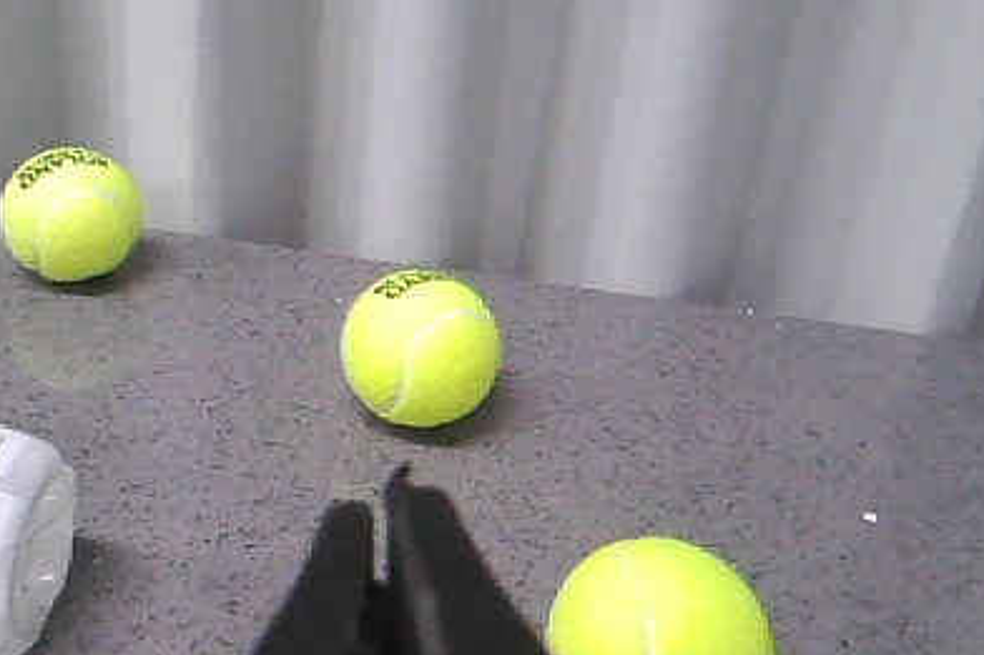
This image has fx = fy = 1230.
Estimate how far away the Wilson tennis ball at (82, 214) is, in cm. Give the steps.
Real size ~ 6.7 cm
Opposite edges: (1, 214), (141, 214)
Size in the image = 141 - 1 = 140 px
Distance = focal length * real size / size in the image = 1230 * 6.7 / 140 = 58.9 cm
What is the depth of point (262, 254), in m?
0.674
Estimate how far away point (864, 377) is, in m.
0.602
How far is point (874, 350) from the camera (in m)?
0.630
